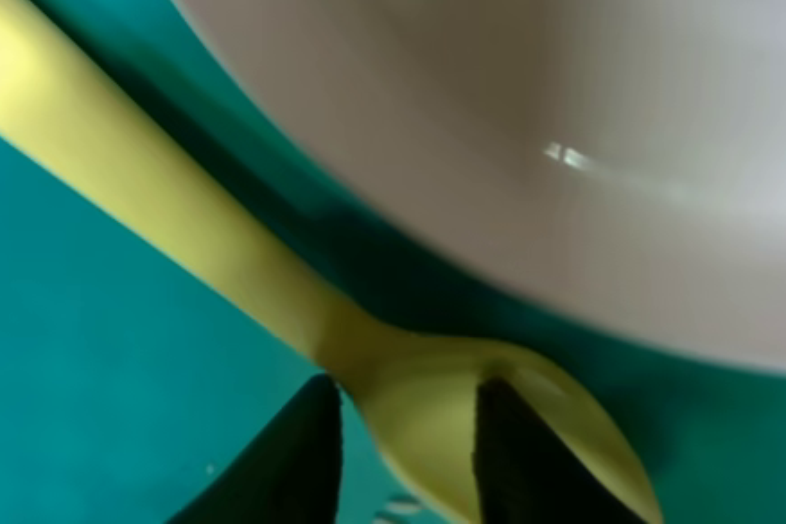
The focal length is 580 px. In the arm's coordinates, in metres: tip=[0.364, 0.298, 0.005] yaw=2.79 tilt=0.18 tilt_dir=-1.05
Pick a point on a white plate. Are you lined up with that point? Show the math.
White plate: at (555, 96)
Where the gripper would land: (405, 408)
Error right in the image ~ 0.021 m
Error up in the image ~ 0.051 m
Image right, in the arm's axes = (cos(yaw), sin(yaw)) = (cos(2.79), sin(2.79)) = (-0.939, 0.344)
Image up, in the arm's axes = (-sin(yaw), cos(yaw)) = (-0.344, -0.939)
Move = error right * image right + error up * image up = 0.021 * (-0.939, 0.344) + 0.051 * (-0.344, -0.939) = (-0.037, -0.041) m
Goal = tip + move = (0.364, 0.298) + (-0.037, -0.041) = (0.327, 0.257) m
Length of the move = sqrt((-0.037)**2 + (-0.041)**2) = 0.055 m
Lined up (within 0.02 m)? 0.055 >= 0.02, so no
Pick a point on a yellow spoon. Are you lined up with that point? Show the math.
Yellow spoon: at (196, 221)
Where the gripper would land: (405, 408)
Error right in the image ~ -0.034 m
Error up in the image ~ 0.030 m
Image right, in the arm's axes = (cos(yaw), sin(yaw)) = (cos(2.79), sin(2.79)) = (-0.939, 0.344)
Image up, in the arm's axes = (-sin(yaw), cos(yaw)) = (-0.344, -0.939)
Move = error right * image right + error up * image up = -0.034 * (-0.939, 0.344) + 0.030 * (-0.344, -0.939) = (0.022, -0.040) m
Goal = tip + move = (0.364, 0.298) + (0.022, -0.040) = (0.386, 0.258) m
Length of the move = sqrt(0.022**2 + (-0.040)**2) = 0.046 m
Lined up (within 0.02 m)? 0.046 >= 0.02, so no
